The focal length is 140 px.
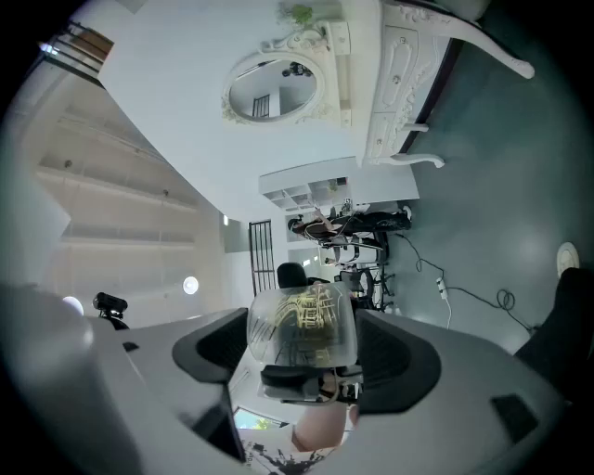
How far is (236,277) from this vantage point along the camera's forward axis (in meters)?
4.551

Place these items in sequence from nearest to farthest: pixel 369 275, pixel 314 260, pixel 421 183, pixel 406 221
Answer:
1. pixel 421 183
2. pixel 406 221
3. pixel 369 275
4. pixel 314 260

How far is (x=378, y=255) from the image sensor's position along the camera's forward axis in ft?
8.634

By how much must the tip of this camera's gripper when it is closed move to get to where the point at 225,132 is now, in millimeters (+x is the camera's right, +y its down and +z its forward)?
(-614, -967, 843)

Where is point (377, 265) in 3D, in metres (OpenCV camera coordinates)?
(1.780, 0.605, 2.929)

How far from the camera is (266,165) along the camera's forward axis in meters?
1.572

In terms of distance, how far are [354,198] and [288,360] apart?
1.626 metres

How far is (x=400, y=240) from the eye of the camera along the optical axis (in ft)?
6.589

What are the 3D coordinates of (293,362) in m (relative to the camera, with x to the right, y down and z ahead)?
(-0.004, 0.093, 0.086)

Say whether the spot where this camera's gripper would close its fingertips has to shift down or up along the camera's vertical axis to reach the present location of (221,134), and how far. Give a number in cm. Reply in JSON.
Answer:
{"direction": "up", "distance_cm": 96.5}

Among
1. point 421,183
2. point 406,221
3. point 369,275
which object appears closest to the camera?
point 421,183

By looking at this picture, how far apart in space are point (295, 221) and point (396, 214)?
1.417 meters

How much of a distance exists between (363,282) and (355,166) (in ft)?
7.508

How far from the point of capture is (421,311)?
4.244 feet

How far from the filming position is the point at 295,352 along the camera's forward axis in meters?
0.088

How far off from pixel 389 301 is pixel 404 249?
1238mm

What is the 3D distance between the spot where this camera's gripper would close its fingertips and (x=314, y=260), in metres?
3.826

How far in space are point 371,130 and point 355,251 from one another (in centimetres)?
243.2

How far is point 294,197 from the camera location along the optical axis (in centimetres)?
211.1

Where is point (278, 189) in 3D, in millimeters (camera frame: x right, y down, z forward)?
(-258, -639, 1746)

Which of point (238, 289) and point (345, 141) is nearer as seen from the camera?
point (345, 141)

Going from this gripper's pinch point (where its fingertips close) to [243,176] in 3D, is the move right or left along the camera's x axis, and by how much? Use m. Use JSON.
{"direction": "left", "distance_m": 0.745}

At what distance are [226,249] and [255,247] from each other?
1181mm

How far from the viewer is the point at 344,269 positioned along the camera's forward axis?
3.227 m

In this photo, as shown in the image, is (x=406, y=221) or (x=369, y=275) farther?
(x=369, y=275)

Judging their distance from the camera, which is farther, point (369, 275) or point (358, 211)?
point (369, 275)

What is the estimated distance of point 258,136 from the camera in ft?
3.521
